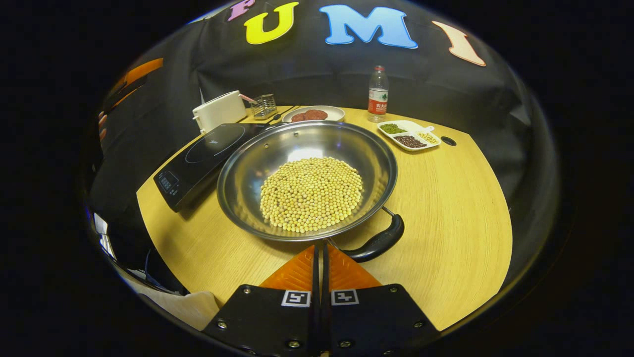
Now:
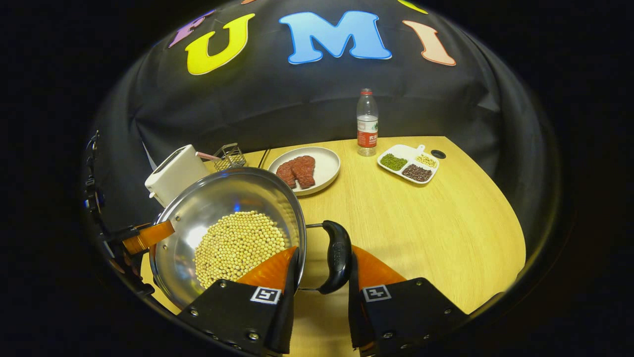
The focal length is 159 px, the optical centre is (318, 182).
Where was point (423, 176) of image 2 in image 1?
[414, 145]
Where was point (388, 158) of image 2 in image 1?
[389, 126]
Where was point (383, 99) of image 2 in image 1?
[403, 81]
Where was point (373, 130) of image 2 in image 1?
[381, 99]
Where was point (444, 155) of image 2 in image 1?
[454, 144]
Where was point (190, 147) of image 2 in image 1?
[237, 91]
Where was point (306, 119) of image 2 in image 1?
[334, 87]
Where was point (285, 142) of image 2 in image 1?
[313, 102]
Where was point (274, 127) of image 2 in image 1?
[307, 89]
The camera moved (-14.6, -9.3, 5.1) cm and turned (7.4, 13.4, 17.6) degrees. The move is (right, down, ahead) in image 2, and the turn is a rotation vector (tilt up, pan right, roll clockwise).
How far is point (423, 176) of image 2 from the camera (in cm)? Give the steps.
In image 1: (414, 145)
Lens distortion: too large to triangulate
Depth by eye ≈ 33.7 cm
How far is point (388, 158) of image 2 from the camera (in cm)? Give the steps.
In image 1: (389, 126)
Lens distortion: too large to triangulate
Depth by eye ≈ 42.3 cm
